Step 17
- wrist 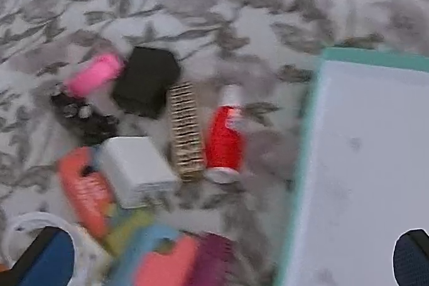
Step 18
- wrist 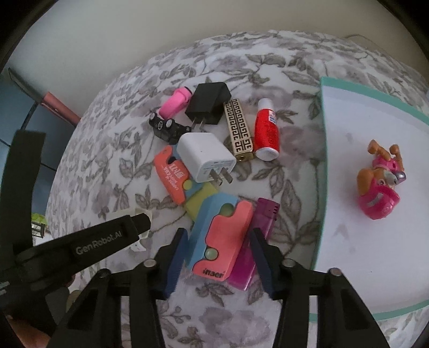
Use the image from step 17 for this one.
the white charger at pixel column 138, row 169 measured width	4.1 cm
